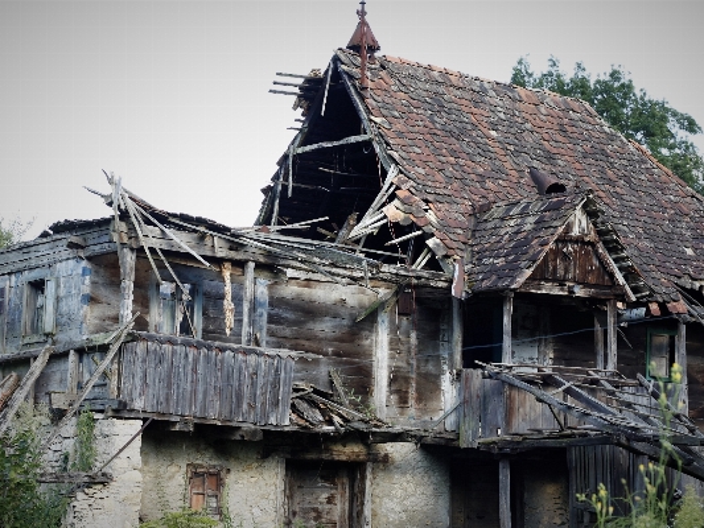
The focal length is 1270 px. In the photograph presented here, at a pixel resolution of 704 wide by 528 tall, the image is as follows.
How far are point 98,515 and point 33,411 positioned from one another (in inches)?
87.6

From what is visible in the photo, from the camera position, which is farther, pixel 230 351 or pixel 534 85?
pixel 534 85

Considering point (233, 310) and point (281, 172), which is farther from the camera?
point (281, 172)

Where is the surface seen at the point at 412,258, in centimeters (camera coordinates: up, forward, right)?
(10, 2216, 106)

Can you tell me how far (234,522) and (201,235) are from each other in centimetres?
431

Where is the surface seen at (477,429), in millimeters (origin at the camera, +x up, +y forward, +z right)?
(-2684, 20561, 2032)

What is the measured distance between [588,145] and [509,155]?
2.72 meters

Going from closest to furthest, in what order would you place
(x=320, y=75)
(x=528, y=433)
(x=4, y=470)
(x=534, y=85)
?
(x=4, y=470), (x=528, y=433), (x=320, y=75), (x=534, y=85)

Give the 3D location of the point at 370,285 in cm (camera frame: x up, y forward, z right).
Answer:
(-36, 2114, 31)

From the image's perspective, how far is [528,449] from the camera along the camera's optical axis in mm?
20304

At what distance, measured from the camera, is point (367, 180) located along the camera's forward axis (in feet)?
83.3

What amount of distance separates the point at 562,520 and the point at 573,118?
9.86 metres

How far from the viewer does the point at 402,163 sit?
73.7 ft

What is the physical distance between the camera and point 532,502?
2179 cm

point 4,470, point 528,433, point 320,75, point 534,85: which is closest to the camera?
point 4,470

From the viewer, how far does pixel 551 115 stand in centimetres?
2723

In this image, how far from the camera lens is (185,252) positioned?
1885cm

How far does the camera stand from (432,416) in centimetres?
2157

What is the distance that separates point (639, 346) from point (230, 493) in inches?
343

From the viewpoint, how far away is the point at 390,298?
2126cm

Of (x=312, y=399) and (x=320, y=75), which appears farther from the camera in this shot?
(x=320, y=75)

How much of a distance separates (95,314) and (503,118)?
1079 centimetres

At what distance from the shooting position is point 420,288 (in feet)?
70.7
